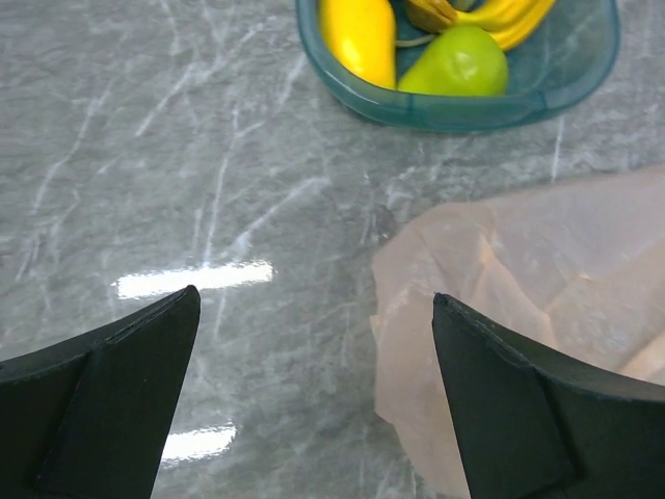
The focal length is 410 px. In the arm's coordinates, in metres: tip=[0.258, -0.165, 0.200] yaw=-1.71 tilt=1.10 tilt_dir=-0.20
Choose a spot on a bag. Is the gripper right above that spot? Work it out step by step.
Bag: at (520, 312)
Going straight down, the gripper lands at: (295, 321)
Error right in the image ≈ 0.113 m
Error up in the image ≈ 0.002 m
Image right, in the arm's axes = (cos(yaw), sin(yaw)) = (cos(-1.71), sin(-1.71)) = (-0.139, -0.990)
Image up, in the arm's axes = (-sin(yaw), cos(yaw)) = (0.990, -0.139)
Move = error right · image right + error up · image up = 0.113 · (-0.139, -0.990) + 0.002 · (0.990, -0.139) = (-0.014, -0.112) m
Goal = tip + move = (0.258, -0.165) + (-0.014, -0.112) = (0.244, -0.277) m
Distance to move = √((-0.014)² + (-0.112)²) = 0.113 m
Lined up (within 0.02 m)? 0.113 ≥ 0.02, so no
